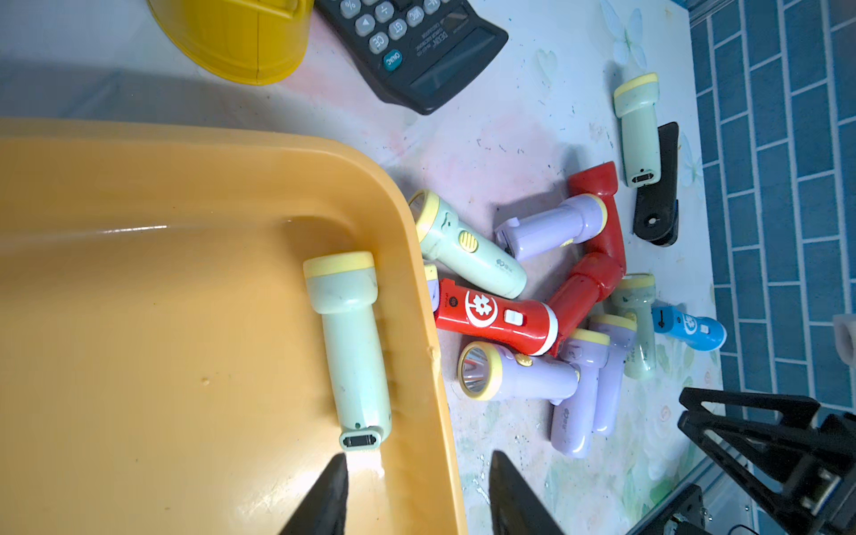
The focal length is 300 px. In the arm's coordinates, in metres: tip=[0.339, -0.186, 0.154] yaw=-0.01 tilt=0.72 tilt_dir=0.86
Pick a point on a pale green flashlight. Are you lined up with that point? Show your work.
Pale green flashlight: pixel (340, 275)
Going straight down, the gripper lands at: (333, 379)
Gap right in the image ≈ -0.001 m
Gap up in the image ≈ 0.062 m
Image right, in the arm's axes = (cos(yaw), sin(yaw)) = (cos(-0.01), sin(-0.01)) = (1.000, -0.010)
Image up, in the arm's axes = (-sin(yaw), cos(yaw)) = (0.010, 1.000)
Move = gap right * image right + gap up * image up = -0.001 * (1.000, -0.010) + 0.062 * (0.010, 1.000) = (0.000, 0.062) m
Target = tip + move = (0.339, -0.186) + (0.000, 0.062) = (0.339, -0.124) m
Length of the move = sqrt(0.000^2 + 0.062^2) = 0.062 m
Lined up (within 0.02 m)? 0.062 >= 0.02, so no
